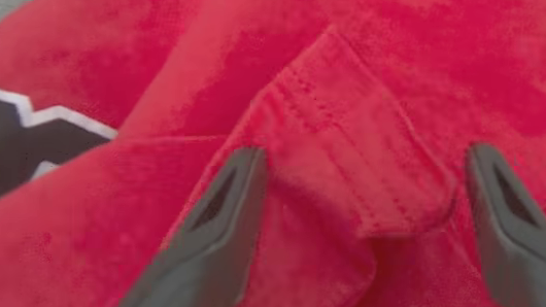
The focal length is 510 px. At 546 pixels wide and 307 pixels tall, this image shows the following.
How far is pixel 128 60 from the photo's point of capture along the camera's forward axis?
6.01 inches

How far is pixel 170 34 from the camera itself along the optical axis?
0.505 ft

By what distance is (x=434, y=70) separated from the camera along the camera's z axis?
14.7 centimetres

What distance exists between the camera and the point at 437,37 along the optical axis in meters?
0.151

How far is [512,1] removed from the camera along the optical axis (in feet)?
0.486

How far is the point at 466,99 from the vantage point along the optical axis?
14.2 centimetres
